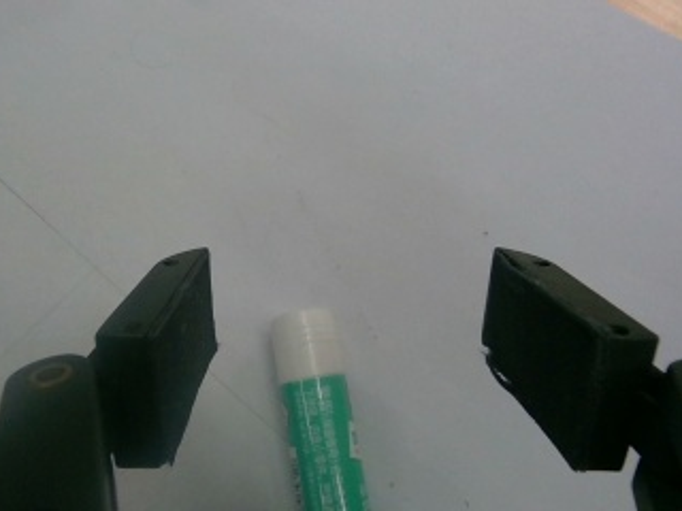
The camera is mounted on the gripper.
When you look at this picture and think about how far things are from the camera, which would you say is nearer, the surface at column 79, row 303 or the surface at column 455, row 101?
the surface at column 79, row 303

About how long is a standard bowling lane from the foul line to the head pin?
It's about 18 metres, or 60 feet, long.

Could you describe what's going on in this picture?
Two black gripper fingers reach in from the left and right over a pale grey-white surface. Between them, near the bottom, lies a green tube with a white cap, partly cut off by the edge of the photo. A bit of wood-coloured surface shows in the top right corner.

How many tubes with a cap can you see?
Just one

What depth does the camera see the green-and-white glue stick at column 316, row 424 at?
around 0.165 m

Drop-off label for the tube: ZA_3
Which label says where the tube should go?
The tube should go to ZA_3.

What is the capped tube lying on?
A pale grey-white surface

